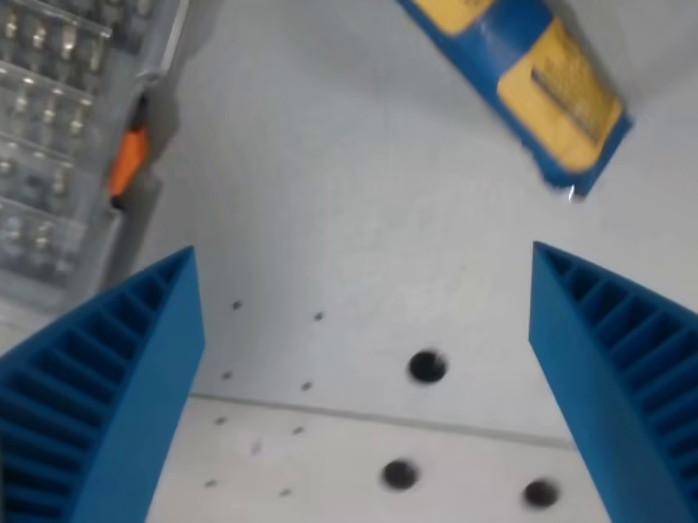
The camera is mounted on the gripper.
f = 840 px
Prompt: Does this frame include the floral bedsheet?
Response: Nope.

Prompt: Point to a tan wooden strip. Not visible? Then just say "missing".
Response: missing

